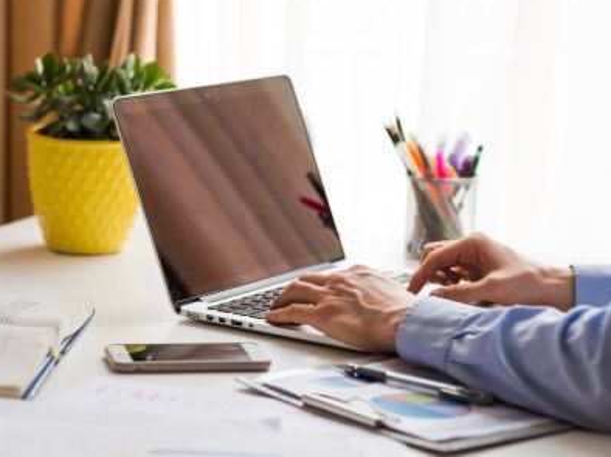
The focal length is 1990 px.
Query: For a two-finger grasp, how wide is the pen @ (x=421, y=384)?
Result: 0.01 metres
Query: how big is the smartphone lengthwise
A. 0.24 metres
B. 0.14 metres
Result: B
